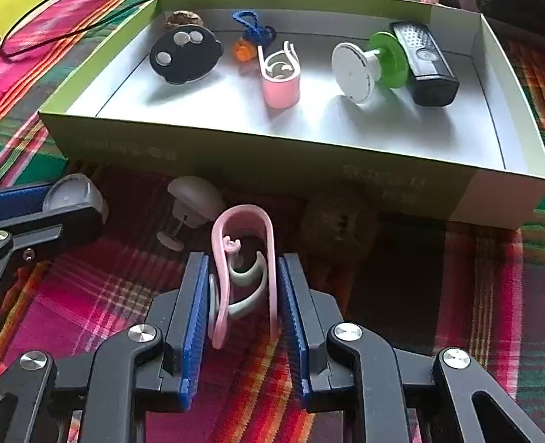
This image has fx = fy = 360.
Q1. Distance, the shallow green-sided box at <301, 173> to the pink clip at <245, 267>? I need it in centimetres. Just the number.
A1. 4.5

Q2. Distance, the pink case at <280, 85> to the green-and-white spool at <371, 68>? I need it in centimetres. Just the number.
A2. 4.8

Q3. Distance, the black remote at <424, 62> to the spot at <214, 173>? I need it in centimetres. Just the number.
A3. 12.9

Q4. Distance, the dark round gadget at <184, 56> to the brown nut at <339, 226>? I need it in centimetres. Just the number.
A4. 14.9

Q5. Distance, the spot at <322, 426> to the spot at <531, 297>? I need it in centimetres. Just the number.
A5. 10.0

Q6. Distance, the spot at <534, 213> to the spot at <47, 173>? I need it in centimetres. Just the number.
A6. 26.2

